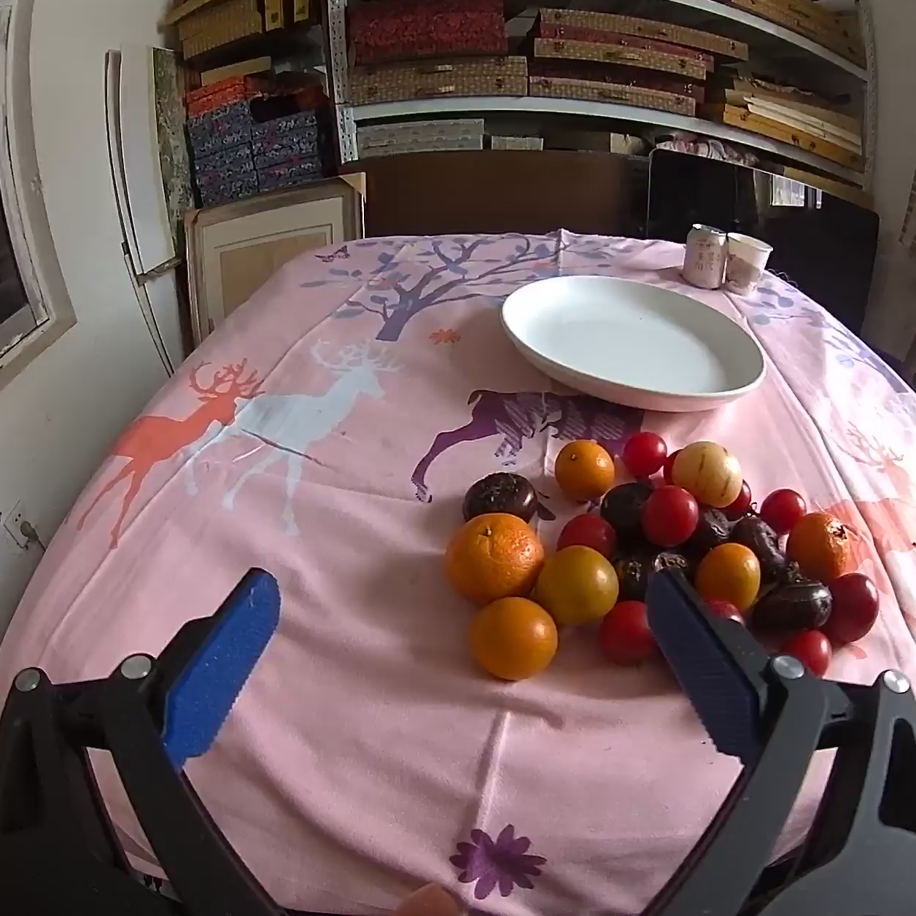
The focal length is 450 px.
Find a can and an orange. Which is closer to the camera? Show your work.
Can: at (705, 259), depth: about 54.7 cm
Orange: at (494, 555), depth: about 19.8 cm
Compare the depths: 19.8 < 54.7
Closer: orange
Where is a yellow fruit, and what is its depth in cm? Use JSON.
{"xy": [579, 581], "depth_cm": 18.9}
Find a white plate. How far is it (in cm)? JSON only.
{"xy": [636, 344], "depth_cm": 41.6}
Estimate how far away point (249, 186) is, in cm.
125.5
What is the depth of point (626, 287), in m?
0.480
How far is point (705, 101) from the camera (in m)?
0.988
